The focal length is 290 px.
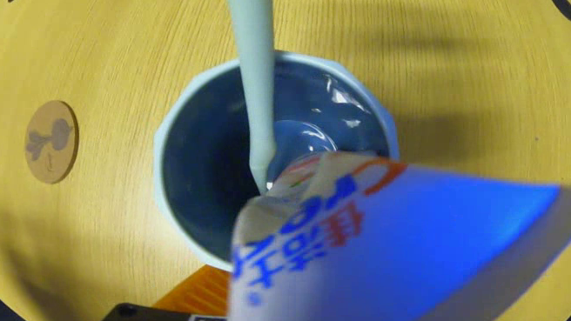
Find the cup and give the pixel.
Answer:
[212, 150]

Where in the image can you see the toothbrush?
[245, 1]

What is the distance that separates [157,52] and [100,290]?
0.781 feet

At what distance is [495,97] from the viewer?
176 mm

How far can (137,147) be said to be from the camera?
185 millimetres

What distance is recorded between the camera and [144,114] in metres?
0.185

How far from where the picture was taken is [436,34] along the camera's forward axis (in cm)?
18.2

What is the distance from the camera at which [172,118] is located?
0.087m

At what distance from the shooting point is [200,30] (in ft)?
0.621

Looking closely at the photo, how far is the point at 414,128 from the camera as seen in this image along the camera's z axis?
0.180 meters

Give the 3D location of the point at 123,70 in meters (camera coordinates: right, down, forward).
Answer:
(-0.134, -0.079, 0.189)

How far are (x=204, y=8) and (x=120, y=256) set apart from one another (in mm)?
238

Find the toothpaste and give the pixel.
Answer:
[368,271]

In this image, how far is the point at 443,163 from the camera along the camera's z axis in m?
0.177

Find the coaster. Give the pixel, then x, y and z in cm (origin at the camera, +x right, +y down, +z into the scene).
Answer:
(50,141), at (-21.0, -0.9, 18.5)

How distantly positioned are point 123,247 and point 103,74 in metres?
0.162

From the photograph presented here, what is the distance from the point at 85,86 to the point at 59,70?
5.4cm

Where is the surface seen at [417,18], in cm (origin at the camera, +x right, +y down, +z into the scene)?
(11.1, -12.8, 18.4)
